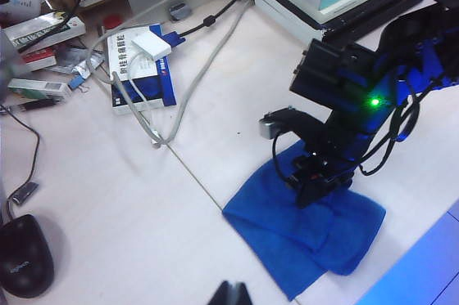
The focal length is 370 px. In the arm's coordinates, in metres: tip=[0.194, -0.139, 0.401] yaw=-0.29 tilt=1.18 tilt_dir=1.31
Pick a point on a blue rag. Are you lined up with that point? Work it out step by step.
Blue rag: pixel (299, 244)
Where the gripper would land, going straight down: below the image
Error right in the image ≈ 0.032 m
Error up in the image ≈ 0.166 m
Image right, in the arm's axes = (cos(yaw), sin(yaw)) = (cos(-0.29), sin(-0.29)) = (0.958, -0.286)
Image up, in the arm's axes = (-sin(yaw), cos(yaw)) = (0.286, 0.958)
Move = error right × image right + error up × image up = 0.032 × (0.958, -0.286) + 0.166 × (0.286, 0.958) = (0.078, 0.150) m
Goal = tip + move = (0.194, -0.139) + (0.078, 0.150) = (0.272, 0.011) m
Distance to move = √(0.078² + 0.150²) = 0.169 m
Lined up (within 0.02 m)? 0.169 ≥ 0.02, so no
